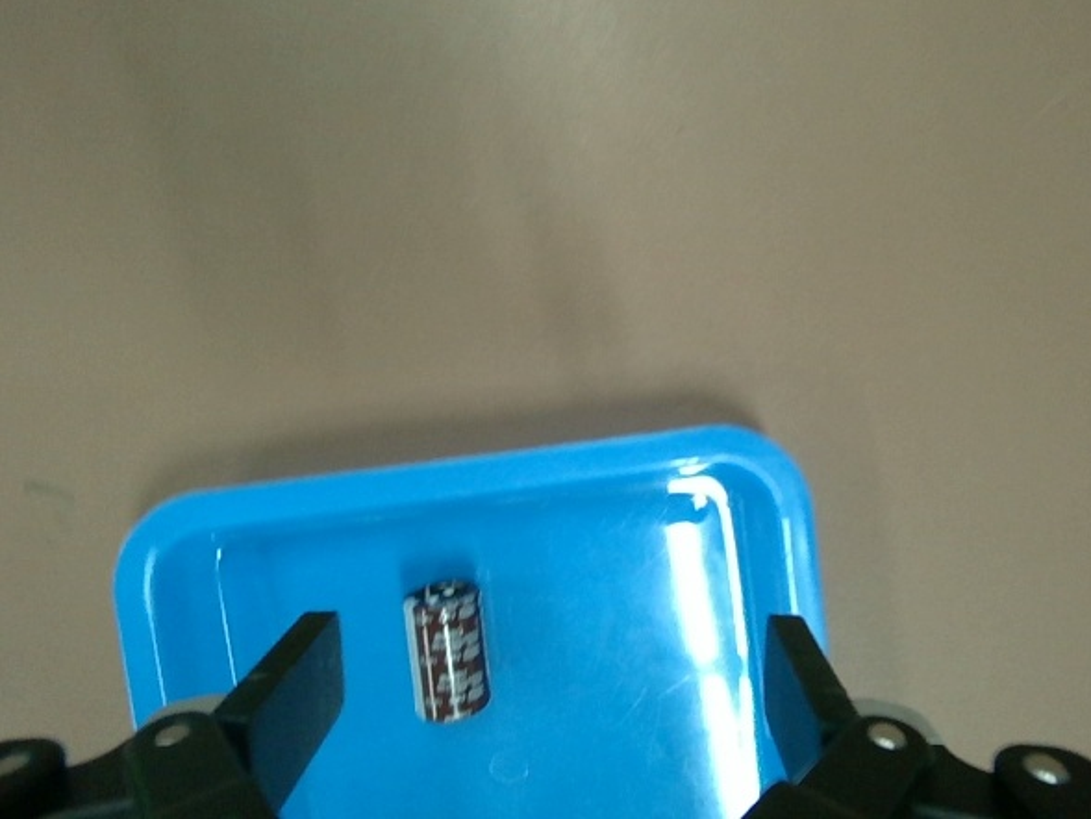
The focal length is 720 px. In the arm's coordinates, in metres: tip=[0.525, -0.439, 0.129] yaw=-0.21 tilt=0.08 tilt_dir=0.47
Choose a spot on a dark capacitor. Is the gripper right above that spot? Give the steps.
Dark capacitor: at (449, 651)
Spot straight below the gripper: (555, 519)
Error right in the image ≈ -0.041 m
Error up in the image ≈ -0.042 m
Image right, in the arm's axes = (cos(yaw), sin(yaw)) = (cos(-0.21), sin(-0.21)) = (0.978, -0.208)
Image up, in the arm's axes = (-sin(yaw), cos(yaw)) = (0.208, 0.978)
Move = error right × image right + error up × image up = -0.041 × (0.978, -0.208) + (-0.042) × (0.208, 0.978) = (-0.049, -0.033) m
New position = tip + move = (0.525, -0.439) + (-0.049, -0.033) = (0.476, -0.472) m
Length of the move = √((-0.049)² + (-0.033)²) = 0.059 m
Lined up (within 0.02 m)? 0.059 ≥ 0.02, so no
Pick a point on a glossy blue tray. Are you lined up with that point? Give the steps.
Glossy blue tray: at (739, 488)
Spot straight below the gripper: (555, 519)
Error right in the image ≈ 0.075 m
Error up in the image ≈ 0.013 m
Image right, in the arm's axes = (cos(yaw), sin(yaw)) = (cos(-0.21), sin(-0.21)) = (0.978, -0.208)
Image up, in the arm's axes = (-sin(yaw), cos(yaw)) = (0.208, 0.978)
Move = error right × image right + error up × image up = 0.075 × (0.978, -0.208) + 0.013 × (0.208, 0.978) = (0.076, -0.003) m
New position = tip + move = (0.525, -0.439) + (0.076, -0.003) = (0.601, -0.442) m
Length of the move = √(0.076² + (-0.003)²) = 0.076 m
Lined up (within 0.02 m)? 0.076 ≥ 0.02, so no
